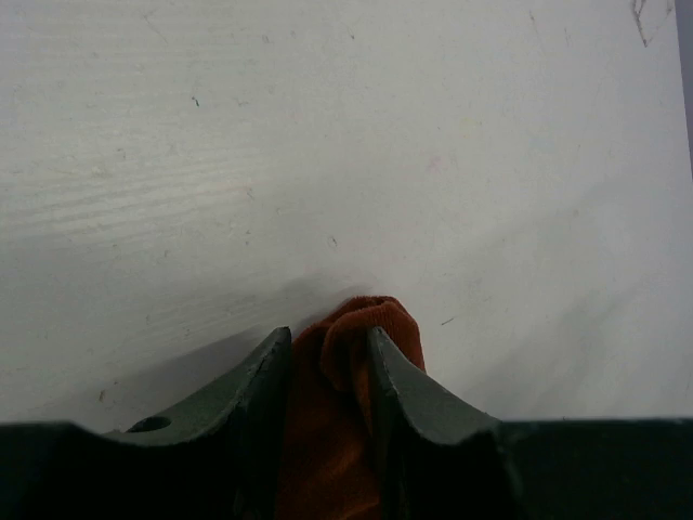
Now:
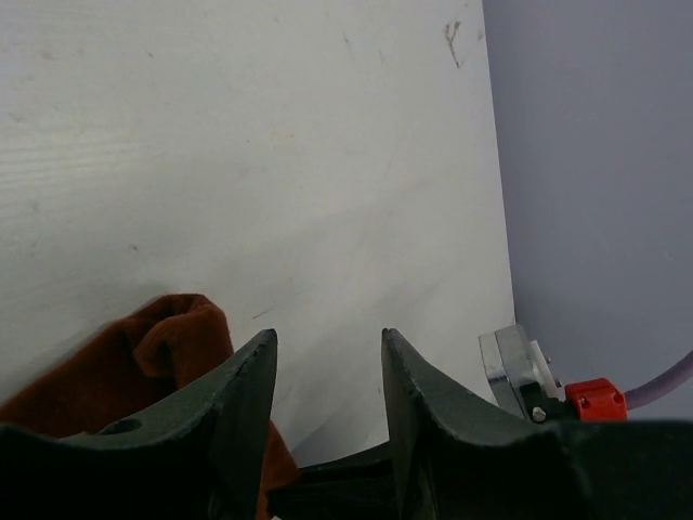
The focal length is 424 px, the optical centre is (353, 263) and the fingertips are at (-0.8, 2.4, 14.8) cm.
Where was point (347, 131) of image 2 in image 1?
[533, 119]
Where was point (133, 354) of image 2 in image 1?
[320, 359]
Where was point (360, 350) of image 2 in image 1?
[545, 370]
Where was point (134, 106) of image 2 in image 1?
[338, 89]
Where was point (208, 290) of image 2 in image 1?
[399, 292]
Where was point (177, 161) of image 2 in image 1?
[373, 148]
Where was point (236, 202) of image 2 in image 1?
[427, 194]
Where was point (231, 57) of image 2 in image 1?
[423, 38]
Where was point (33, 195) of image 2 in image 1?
[248, 181]
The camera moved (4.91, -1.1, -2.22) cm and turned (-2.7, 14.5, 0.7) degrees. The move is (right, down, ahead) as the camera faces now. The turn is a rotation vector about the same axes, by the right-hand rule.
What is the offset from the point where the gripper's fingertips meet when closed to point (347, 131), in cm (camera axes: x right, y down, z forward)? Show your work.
Match in image 1: (533, 119)
Lens distortion: small
Corrected for the turn = (533, 119) rotated by (2.7, -14.5, -0.7) degrees = (417, 106)
Parallax in x = 417 - 347 = 70 px
Pixels from centre = 417 - 353 = 64 px
Depth = (focal length * move right - pixels from centre * move ahead) / parallax = (424 * 4.91 - 64 * (-2.22)) / 70 = (2081.84 - (-142.08)) / 70 = 2223.92 / 70 = 31.8 cm
Right of the camera = (x - centre x) * depth / focal length = (347 - 353) * 31.8 / 424 = -0.5 cm
Down from the camera = (y - centre y) * depth / focal length = (131 - 263) * 31.8 / 424 = -9.9 cm
From the fingertips = (right, down, depth) - fingertips = (-0.5, -9.9, 31.8) - (-0.8, 2.4, 14.8) = (0.3, -12.3, 17.0) cm
Between the fingers? no
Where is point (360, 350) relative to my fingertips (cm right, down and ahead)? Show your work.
Match in image 1: (545, 370)
Lens distortion: small
Corrected for the turn = (545, 370) rotated by (2.7, -14.5, -0.7) degrees = (426, 340)
Parallax in x = 426 - 360 = 66 px
Pixels from centre = 426 - 353 = 73 px
Depth = (focal length * move right - pixels from centre * move ahead) / parallax = (424 * 4.91 - 73 * (-2.22)) / 66 = (2081.84 - (-162.06)) / 66 = 2243.9 / 66 = 34.0 cm
Right of the camera = (x - centre x) * depth / focal length = (360 - 353) * 34.0 / 424 = 0.6 cm
Down from the camera = (y - centre y) * depth / focal length = (350 - 263) * 34.0 / 424 = 7.0 cm
From the fingertips = (right, down, depth) - fingertips = (0.6, 7.0, 34.0) - (-0.8, 2.4, 14.8) = (1.4, 4.6, 19.2) cm
Between the fingers? no
